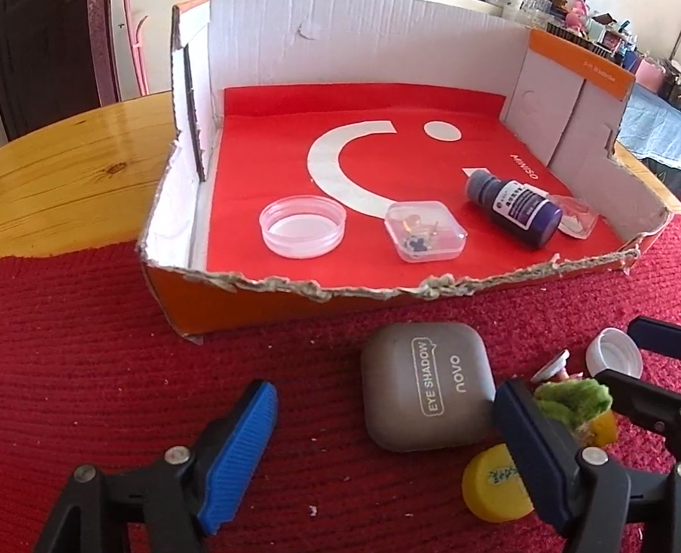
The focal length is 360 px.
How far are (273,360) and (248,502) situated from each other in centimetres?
5.6

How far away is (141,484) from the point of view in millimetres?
66

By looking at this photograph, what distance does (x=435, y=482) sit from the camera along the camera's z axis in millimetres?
108

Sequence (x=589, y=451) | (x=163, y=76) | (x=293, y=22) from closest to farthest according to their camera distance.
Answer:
(x=589, y=451)
(x=293, y=22)
(x=163, y=76)

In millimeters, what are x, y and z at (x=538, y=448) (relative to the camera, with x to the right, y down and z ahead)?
(48, 43, 71)

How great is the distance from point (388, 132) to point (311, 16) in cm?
11.4

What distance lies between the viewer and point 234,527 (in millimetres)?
95

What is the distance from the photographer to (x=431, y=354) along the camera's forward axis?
0.12 m

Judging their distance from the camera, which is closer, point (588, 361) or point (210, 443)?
point (210, 443)

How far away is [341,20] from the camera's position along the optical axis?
224 mm

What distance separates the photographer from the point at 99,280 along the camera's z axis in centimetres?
15.6

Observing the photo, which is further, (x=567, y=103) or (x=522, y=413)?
(x=567, y=103)

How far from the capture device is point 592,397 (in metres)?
0.09

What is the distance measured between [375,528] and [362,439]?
1.32 inches

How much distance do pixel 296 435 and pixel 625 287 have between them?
214 millimetres

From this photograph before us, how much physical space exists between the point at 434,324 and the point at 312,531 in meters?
0.09

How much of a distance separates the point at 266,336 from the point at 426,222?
0.298 ft

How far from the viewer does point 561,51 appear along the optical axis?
0.673 ft

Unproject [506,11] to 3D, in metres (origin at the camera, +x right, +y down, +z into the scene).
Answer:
(0.561, -0.984, 0.930)

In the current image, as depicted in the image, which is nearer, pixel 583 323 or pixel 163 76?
pixel 583 323

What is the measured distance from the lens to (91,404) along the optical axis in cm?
11.6

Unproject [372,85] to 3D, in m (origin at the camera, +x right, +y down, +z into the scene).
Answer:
(0.023, -0.159, 0.265)

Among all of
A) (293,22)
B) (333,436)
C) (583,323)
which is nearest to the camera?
(333,436)
